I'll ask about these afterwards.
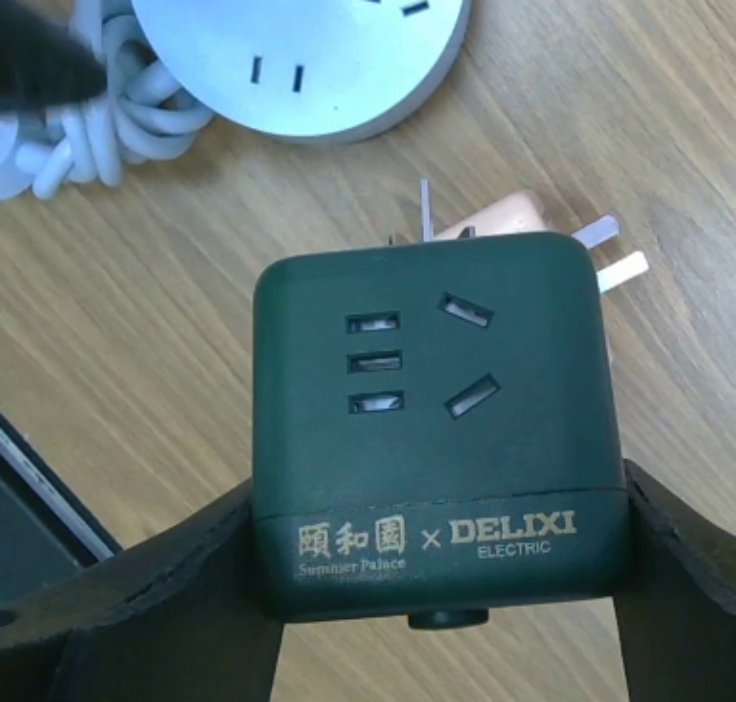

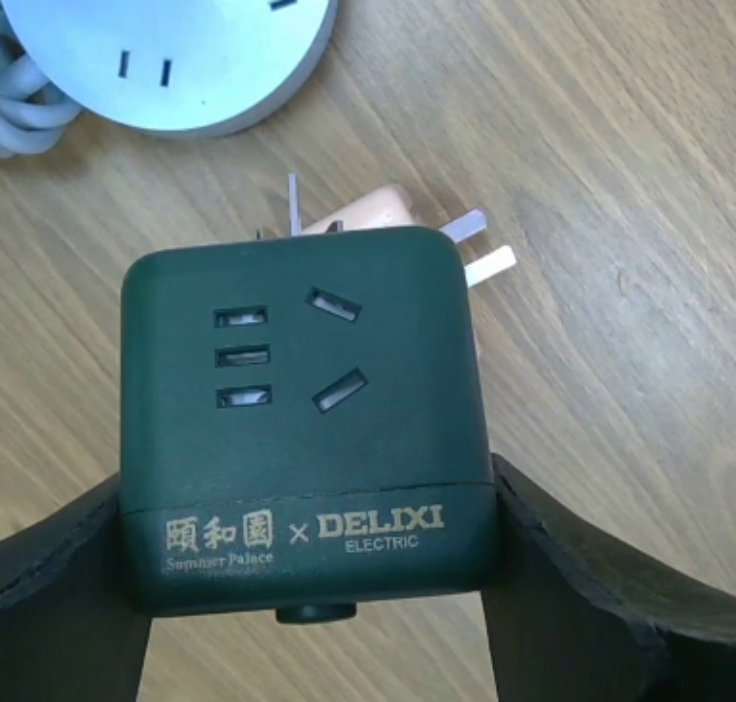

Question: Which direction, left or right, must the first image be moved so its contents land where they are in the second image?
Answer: left

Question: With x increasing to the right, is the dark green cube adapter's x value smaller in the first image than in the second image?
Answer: no

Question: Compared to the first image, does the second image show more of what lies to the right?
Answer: yes

